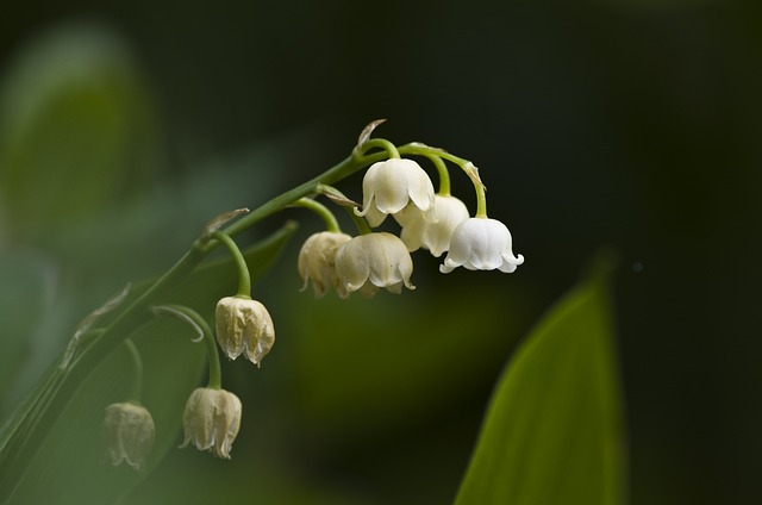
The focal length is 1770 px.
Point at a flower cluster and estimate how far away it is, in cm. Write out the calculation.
Location: (324, 272)
Opposite edges: (106, 436), (474, 168)
Apparent size = √((474 - 106)² + (436 - 168)²) = 455 px
True size ≈ 4.9 cm
Distance from the camera = focal length × true size / apparent size = 1770 × 4.9 / 455 = 19.1 cm
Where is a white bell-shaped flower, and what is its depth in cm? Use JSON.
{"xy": [481, 247], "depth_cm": 19.2}
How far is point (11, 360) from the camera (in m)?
0.237
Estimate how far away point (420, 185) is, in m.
0.187
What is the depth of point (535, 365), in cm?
19.9
